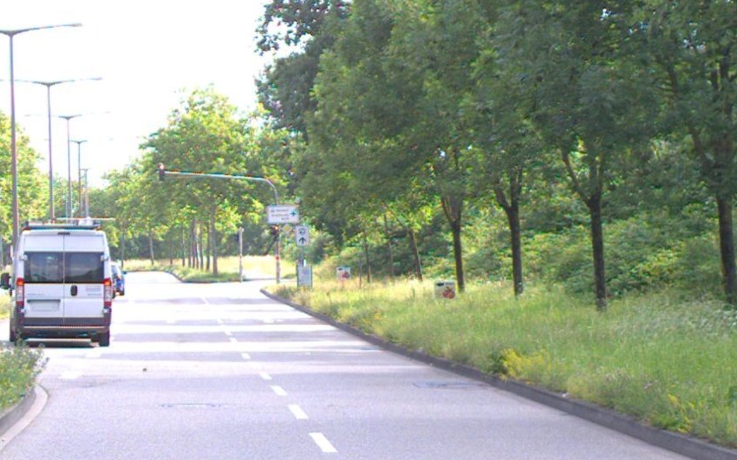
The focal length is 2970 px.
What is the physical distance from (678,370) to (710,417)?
5214 mm

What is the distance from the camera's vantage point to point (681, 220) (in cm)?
7004

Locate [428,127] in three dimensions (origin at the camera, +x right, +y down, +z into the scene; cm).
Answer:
(156, -265, 7744)

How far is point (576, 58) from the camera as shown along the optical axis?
46.1 metres

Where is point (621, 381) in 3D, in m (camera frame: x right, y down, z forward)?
(2.74, 1.64, 32.34)

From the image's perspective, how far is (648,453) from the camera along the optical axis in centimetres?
2538

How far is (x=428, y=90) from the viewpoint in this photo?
76.0 m

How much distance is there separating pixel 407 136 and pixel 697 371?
4883 centimetres

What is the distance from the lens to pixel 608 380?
3391 cm

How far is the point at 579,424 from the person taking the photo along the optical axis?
29.8 metres

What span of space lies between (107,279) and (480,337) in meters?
14.8

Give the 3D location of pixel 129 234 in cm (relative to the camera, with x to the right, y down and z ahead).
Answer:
(-506, 8, 6290)

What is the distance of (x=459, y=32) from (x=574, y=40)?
15576 mm

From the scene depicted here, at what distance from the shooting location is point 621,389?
32148 mm

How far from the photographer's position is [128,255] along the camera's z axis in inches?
2473

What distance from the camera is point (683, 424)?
89.5ft
